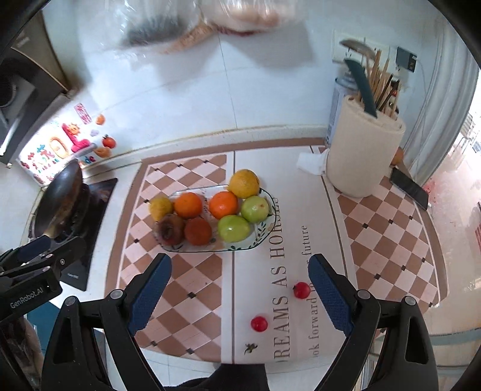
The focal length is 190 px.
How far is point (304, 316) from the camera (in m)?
0.28
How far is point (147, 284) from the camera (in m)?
0.08
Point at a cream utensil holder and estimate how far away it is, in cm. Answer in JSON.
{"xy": [362, 150], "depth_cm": 29.3}
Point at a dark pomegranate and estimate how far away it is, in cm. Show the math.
Pixel: (170, 229)
Endpoints: (170, 213), (170, 246)
Size in the image = 246 - 213 = 33 px
Real size ≈ 6.5 cm
Depth = focal length × real size / size in the image = 190 × 6.5 / 33 = 37.4 cm
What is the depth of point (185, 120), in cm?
48.5
